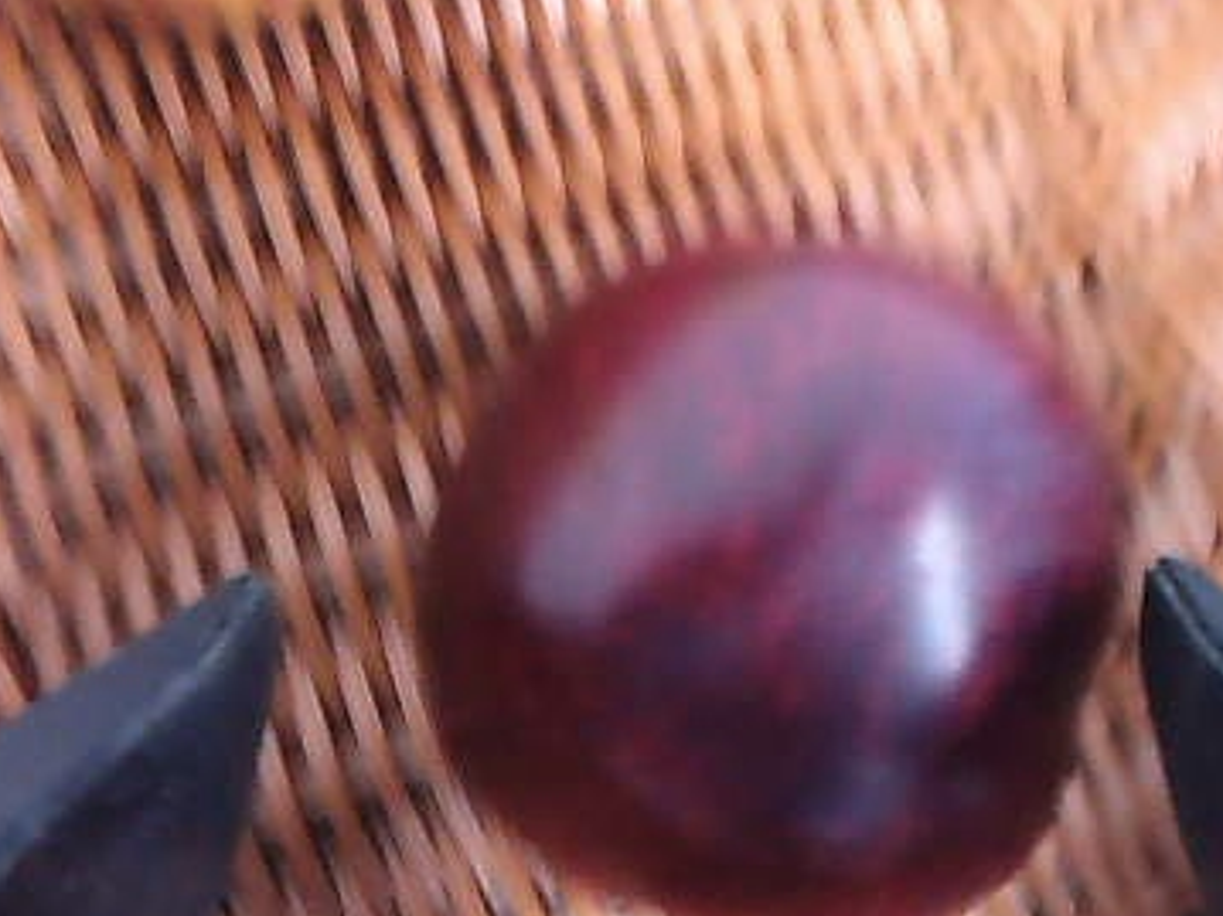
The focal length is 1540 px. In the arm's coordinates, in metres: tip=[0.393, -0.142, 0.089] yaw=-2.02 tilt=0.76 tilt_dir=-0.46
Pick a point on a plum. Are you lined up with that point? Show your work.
Plum: pixel (771, 580)
Spot straight below the gripper: (726, 612)
Gap right in the picture ≈ 0.003 m
Gap up in the picture ≈ 0.001 m
Picture right, in the arm's axes = (cos(yaw), sin(yaw)) = (cos(-2.02), sin(-2.02)) = (-0.434, -0.901)
Picture up, in the arm's axes = (-sin(yaw), cos(yaw)) = (0.901, -0.434)
Move = gap right × picture right + gap up × picture up = 0.003 × (-0.434, -0.901) + 0.001 × (0.901, -0.434) = (0.000, -0.003) m
New position = tip + move = (0.393, -0.142) + (0.000, -0.003) = (0.393, -0.145) m
Distance to move = √(0.000² + (-0.003)²) = 0.003 m
Lined up (within 0.02 m)? 0.003 < 0.02, so yes
